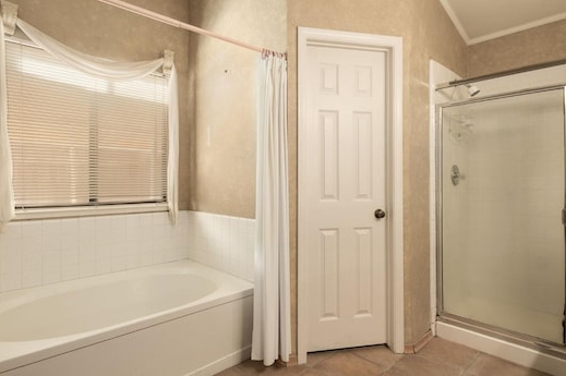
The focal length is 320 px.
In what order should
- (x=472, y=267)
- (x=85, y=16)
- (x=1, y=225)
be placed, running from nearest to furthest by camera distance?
(x=1, y=225) → (x=85, y=16) → (x=472, y=267)

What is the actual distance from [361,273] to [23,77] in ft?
8.78

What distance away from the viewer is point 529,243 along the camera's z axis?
2.77 metres

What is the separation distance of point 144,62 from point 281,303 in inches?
86.4

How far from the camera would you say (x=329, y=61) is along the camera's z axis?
216cm

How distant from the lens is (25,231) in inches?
82.4

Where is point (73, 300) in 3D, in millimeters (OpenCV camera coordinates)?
(-1443, 771, 2161)

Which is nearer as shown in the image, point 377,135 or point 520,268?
point 377,135

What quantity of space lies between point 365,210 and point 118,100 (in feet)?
6.97

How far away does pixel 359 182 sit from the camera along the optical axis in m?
2.23

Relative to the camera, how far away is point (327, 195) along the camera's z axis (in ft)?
7.18

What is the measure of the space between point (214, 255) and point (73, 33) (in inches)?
78.6

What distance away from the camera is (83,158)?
2.37 metres

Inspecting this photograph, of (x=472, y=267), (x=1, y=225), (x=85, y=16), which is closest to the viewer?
(x=1, y=225)

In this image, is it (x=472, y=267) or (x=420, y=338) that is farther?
(x=472, y=267)

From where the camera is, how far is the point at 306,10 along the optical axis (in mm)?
2034

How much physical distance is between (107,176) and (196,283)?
112cm

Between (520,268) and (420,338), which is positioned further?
(520,268)

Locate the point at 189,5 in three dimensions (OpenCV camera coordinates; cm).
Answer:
(-91, -176, 299)

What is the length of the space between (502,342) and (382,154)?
1.49 meters

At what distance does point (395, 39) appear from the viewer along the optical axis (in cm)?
217

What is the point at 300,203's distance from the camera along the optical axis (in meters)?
2.08

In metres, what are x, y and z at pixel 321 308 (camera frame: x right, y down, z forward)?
(0.26, 0.83, 2.19)
